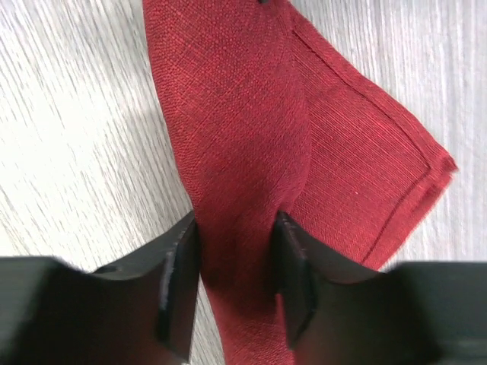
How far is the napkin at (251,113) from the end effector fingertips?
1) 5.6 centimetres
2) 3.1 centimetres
1
